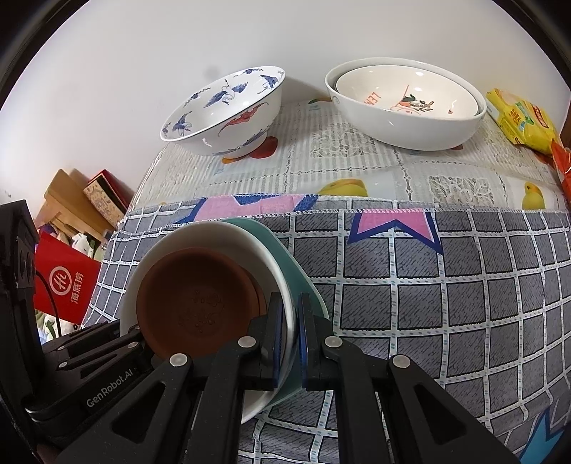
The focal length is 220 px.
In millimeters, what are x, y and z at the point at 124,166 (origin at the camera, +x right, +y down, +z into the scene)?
(-468, -218, 462)

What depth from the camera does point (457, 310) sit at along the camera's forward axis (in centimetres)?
12.6

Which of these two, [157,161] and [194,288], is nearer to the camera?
[194,288]

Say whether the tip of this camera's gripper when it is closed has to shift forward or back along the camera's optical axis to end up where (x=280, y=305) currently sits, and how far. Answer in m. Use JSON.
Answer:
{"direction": "back", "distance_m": 0.025}

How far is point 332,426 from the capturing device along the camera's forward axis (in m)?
0.11

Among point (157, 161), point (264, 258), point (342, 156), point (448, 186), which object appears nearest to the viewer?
point (264, 258)

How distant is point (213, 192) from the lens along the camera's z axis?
0.26m

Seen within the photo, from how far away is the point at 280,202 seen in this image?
8.01 inches

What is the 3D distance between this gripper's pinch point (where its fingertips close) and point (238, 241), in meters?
0.05

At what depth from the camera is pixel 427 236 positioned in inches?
6.23

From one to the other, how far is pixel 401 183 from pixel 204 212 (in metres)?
0.20

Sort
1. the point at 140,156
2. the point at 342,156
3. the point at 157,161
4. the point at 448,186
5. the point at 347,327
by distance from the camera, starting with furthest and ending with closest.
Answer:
the point at 140,156 > the point at 157,161 > the point at 342,156 > the point at 448,186 > the point at 347,327

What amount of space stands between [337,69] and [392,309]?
29.0 centimetres

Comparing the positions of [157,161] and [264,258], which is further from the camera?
[157,161]

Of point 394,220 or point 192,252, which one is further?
point 394,220

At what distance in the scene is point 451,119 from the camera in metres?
0.13

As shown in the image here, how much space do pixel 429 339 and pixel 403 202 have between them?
11.8 centimetres

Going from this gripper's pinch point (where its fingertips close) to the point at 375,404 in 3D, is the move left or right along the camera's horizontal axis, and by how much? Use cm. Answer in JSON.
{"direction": "right", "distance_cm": 2.3}

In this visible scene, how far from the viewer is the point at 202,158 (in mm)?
307

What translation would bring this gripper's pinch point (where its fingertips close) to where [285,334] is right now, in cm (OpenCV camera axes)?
(-0.3, 0.6, -3.2)

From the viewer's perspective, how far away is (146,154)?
43.0 centimetres

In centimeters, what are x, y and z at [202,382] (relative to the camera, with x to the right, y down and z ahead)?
(-3.1, 5.0, 6.3)

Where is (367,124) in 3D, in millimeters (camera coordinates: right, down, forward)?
(74, -116, 182)

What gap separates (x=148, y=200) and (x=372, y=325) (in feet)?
1.16

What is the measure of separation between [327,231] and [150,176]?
348 mm

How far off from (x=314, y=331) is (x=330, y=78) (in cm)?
27.2

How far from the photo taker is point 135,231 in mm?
272
